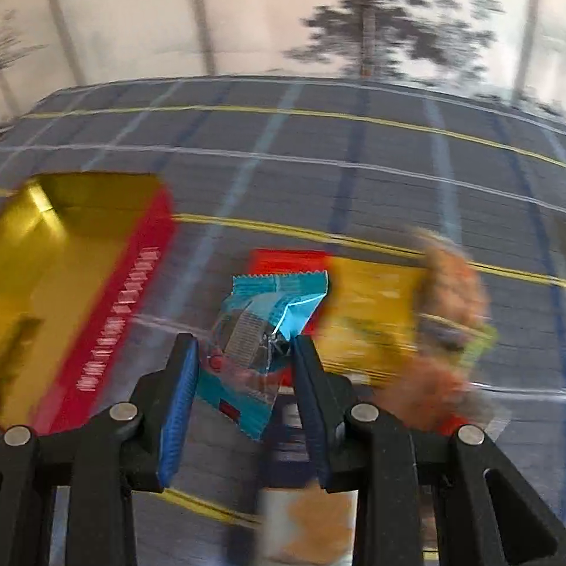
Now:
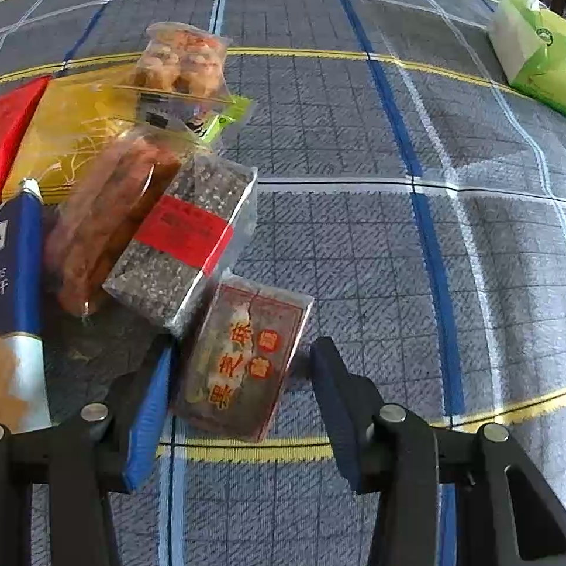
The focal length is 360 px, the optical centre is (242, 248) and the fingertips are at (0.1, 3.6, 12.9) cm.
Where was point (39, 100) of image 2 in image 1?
[331, 282]
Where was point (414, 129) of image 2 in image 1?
out of view
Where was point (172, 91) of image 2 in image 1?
[459, 324]
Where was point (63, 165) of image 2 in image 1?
[367, 354]
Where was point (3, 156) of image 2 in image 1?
[308, 326]
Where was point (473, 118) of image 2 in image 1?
out of view
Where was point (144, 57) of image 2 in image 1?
[432, 283]
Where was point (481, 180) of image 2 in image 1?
out of view
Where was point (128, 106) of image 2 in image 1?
[411, 316]
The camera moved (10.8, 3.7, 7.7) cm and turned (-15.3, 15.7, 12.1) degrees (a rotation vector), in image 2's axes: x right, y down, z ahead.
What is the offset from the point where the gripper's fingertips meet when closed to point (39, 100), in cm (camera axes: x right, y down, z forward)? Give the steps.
In image 1: (331, 282)
Lens distortion: too large to triangulate
Depth: about 17.9 cm
Right of the camera: about -12.2 cm
Down from the camera: about -9.0 cm
From the fingertips = (right, down, depth) - fingertips = (-12.2, -9.0, 17.9) - (0.1, 3.6, 12.9) = (-12.3, -12.6, 5.0) cm
Between the fingers? no
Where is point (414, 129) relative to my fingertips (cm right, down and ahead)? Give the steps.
In image 1: out of view, so can't triangulate
Depth: about 17.5 cm
Right of the camera: about 9.5 cm
Down from the camera: about -6.6 cm
From the fingertips = (right, down, depth) - fingertips = (9.5, -6.6, 17.5) - (0.1, 3.6, 12.9) = (9.4, -10.2, 4.6) cm
Between the fingers? no
